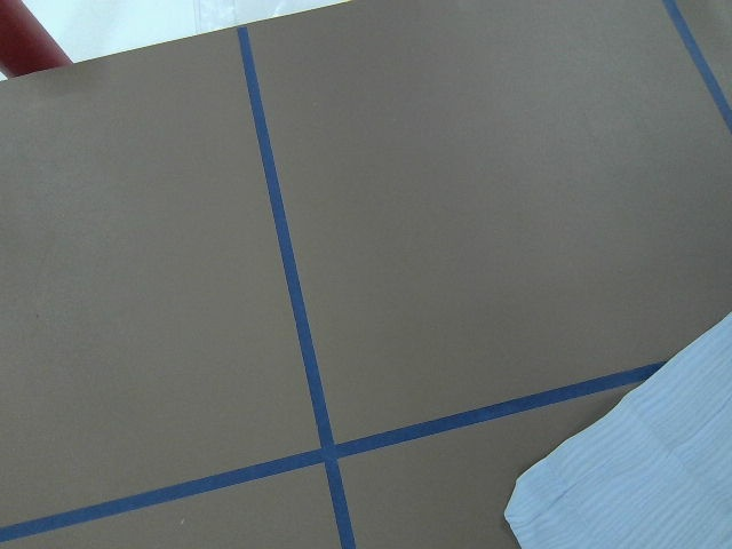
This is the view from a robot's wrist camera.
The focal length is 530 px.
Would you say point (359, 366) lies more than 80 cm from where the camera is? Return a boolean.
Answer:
false
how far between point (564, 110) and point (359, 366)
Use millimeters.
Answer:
roughly 285 mm
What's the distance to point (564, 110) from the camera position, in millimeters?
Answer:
roughly 466 mm
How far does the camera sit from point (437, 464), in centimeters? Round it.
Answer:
roughly 39 cm
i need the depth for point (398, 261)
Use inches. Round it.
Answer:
roughly 17 in
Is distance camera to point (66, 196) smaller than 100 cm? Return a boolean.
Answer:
true
